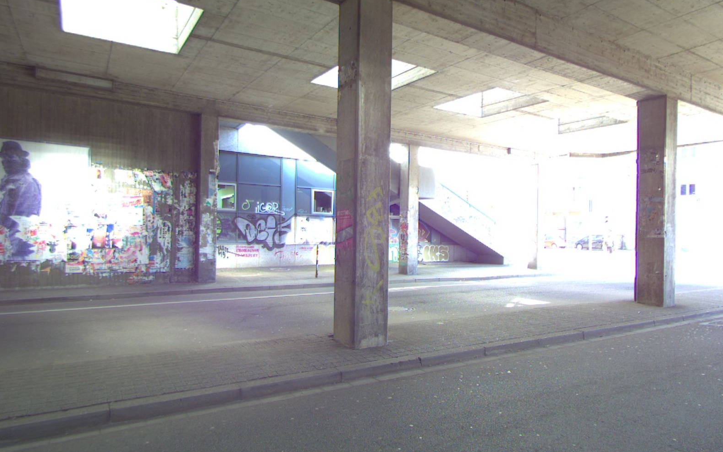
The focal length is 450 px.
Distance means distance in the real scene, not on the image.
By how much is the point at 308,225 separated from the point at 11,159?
9816mm

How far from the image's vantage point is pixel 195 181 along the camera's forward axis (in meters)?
12.1

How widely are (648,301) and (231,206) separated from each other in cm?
1284

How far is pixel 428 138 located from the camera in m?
16.5

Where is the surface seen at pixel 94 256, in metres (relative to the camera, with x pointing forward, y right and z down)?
(11.03, -6.58, 0.71)

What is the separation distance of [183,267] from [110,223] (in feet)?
6.82

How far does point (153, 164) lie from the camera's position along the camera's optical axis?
1174 centimetres

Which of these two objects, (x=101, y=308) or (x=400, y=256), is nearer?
(x=101, y=308)

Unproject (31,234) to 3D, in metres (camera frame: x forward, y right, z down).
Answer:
(10.34, -7.65, 0.20)

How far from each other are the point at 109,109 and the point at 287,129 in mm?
5430

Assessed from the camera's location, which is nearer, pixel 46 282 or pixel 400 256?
pixel 46 282

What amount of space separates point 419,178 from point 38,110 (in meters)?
11.7

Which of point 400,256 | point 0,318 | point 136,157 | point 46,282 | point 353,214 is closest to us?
point 353,214

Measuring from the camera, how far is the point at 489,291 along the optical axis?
1122 centimetres

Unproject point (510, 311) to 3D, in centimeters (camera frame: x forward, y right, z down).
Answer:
(769, 252, 139)

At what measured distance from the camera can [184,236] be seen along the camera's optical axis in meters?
12.2

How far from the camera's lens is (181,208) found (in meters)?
12.1

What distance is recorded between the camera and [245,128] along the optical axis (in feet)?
54.1

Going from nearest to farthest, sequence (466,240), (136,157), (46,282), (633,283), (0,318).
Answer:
1. (0,318)
2. (633,283)
3. (46,282)
4. (136,157)
5. (466,240)

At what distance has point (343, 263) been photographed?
528 cm

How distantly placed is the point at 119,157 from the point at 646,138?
39.4 ft

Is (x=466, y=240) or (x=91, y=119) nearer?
(x=91, y=119)

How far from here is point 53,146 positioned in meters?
10.6
